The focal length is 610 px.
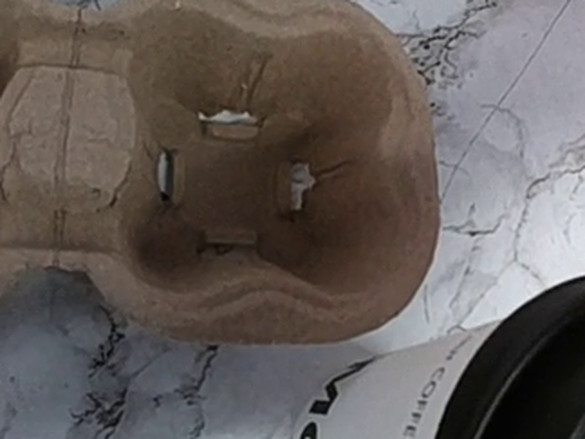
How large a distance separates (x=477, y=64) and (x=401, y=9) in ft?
0.14

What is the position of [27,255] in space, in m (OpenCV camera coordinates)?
(-0.064, 0.008, 0.137)

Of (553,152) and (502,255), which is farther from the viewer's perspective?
(553,152)

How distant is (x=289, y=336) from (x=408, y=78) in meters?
0.09

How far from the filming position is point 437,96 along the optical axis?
9.55 inches

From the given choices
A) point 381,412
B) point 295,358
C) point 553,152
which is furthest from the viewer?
point 553,152

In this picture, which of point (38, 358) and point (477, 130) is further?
point (477, 130)

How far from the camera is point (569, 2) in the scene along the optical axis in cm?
29.1

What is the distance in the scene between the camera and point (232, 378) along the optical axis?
0.623 ft

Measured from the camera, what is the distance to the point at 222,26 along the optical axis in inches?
6.75

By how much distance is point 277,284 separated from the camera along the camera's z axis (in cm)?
15.8

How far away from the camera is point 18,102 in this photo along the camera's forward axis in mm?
141

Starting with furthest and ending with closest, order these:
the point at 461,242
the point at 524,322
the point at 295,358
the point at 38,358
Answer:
the point at 461,242, the point at 295,358, the point at 38,358, the point at 524,322

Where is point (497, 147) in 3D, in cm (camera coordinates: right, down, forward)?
(8.7, -3.1, 24.8)

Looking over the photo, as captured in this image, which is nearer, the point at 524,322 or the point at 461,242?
the point at 524,322

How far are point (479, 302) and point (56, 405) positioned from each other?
15.7 cm

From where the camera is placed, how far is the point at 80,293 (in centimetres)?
18.0

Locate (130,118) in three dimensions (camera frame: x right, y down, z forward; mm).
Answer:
(-42, -26, 154)

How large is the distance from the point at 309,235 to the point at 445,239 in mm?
58

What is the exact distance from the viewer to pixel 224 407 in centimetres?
18.7

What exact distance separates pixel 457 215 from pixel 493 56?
0.08 m

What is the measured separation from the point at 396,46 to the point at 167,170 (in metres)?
0.08

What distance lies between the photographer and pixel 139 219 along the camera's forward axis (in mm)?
176
